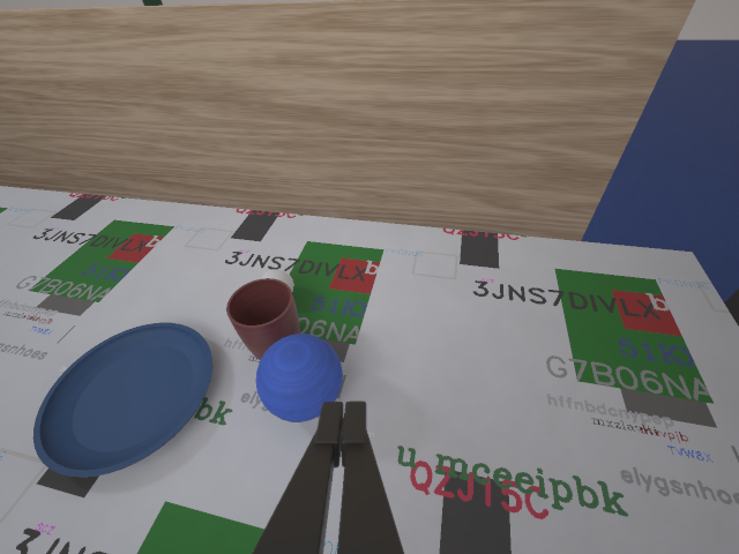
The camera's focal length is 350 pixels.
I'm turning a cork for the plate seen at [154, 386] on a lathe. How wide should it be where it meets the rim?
about 0.129 m
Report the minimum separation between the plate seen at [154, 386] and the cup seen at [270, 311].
about 0.030 m
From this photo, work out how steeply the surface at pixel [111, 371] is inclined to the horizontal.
about 1 deg
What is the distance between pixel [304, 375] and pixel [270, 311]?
about 0.119 m
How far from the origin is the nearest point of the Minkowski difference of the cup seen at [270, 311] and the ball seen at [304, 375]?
about 0.009 m
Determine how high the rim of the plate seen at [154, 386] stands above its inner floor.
about 0.011 m
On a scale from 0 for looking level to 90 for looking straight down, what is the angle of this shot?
about 45 deg
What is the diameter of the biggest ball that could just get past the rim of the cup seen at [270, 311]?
about 0.051 m
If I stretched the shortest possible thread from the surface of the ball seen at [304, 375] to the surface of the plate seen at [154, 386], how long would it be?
about 0.051 m
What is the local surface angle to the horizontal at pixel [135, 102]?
about 90 deg
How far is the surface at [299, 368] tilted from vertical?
about 67 deg
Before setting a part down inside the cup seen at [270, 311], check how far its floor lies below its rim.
about 0.051 m
